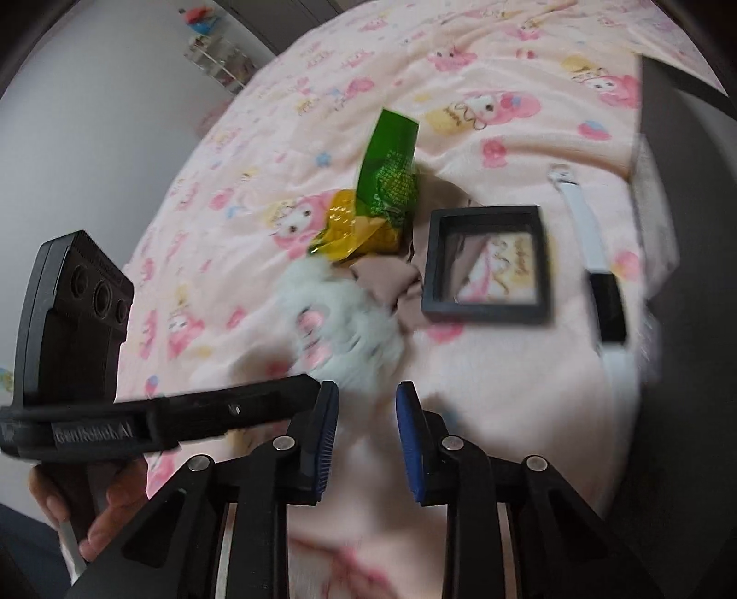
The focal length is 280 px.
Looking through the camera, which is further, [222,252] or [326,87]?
[326,87]

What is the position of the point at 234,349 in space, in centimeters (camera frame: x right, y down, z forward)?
(-11.6, 3.0, 23.2)

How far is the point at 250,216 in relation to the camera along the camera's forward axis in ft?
0.968

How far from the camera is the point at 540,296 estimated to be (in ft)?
0.398

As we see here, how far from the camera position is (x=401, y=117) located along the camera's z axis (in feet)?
0.416

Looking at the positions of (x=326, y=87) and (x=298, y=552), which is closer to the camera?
(x=298, y=552)

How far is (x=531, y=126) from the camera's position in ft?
0.516

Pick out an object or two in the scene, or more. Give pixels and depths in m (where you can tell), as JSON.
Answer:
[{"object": "white wristband", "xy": [603, 295], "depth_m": 0.109}, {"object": "black container", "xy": [691, 231]}, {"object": "brownish cloth", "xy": [387, 281], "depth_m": 0.171}, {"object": "black square frame case", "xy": [488, 263], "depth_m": 0.152}, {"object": "white plush toy", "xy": [340, 323], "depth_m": 0.152}]

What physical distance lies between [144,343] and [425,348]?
43.6cm

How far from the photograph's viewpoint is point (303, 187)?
0.886ft

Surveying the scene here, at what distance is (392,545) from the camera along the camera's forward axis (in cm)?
11.3

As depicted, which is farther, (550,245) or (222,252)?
(222,252)

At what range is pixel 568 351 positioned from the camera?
11.2cm

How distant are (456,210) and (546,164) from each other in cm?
8.5

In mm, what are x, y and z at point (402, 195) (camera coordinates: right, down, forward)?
(23, -74, 161)

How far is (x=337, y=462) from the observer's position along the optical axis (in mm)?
143

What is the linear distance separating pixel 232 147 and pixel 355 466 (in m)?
0.631

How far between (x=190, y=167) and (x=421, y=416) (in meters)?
0.862
